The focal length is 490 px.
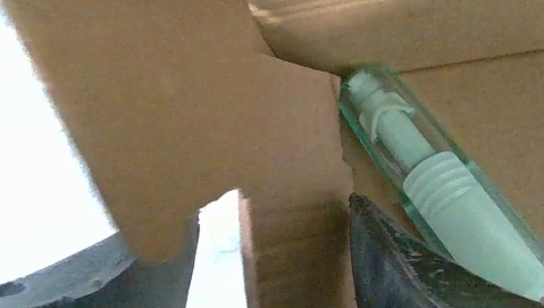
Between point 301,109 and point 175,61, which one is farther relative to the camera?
point 301,109

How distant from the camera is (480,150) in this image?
6.05 inches

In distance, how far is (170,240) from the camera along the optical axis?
0.307 ft

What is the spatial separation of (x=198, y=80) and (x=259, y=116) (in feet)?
0.07

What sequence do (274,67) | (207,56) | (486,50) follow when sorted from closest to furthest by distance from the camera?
(207,56)
(274,67)
(486,50)

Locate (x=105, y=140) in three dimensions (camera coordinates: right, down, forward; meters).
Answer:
(-0.027, -0.002, 0.080)

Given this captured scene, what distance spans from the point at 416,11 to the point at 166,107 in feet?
0.22

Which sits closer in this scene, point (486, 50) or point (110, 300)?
point (110, 300)

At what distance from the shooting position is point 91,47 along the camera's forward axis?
78 millimetres

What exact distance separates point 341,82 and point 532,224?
0.245 ft

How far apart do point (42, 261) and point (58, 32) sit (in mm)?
163

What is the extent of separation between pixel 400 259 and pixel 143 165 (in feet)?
0.16

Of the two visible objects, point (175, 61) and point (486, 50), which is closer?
point (175, 61)

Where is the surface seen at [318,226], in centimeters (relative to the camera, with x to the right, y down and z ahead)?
(1.3, 2.1, 14.0)

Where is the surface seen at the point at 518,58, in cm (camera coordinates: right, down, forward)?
(7.8, -3.0, 15.1)

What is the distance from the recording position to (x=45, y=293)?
0.07 metres

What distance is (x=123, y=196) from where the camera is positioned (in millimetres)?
83

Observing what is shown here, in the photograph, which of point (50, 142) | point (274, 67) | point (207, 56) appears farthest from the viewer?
point (50, 142)

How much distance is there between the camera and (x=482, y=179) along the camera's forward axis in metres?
0.15

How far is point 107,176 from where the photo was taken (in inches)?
3.17

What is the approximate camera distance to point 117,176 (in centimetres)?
8.2

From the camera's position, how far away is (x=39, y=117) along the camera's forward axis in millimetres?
214

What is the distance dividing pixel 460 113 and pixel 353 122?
3.5 centimetres
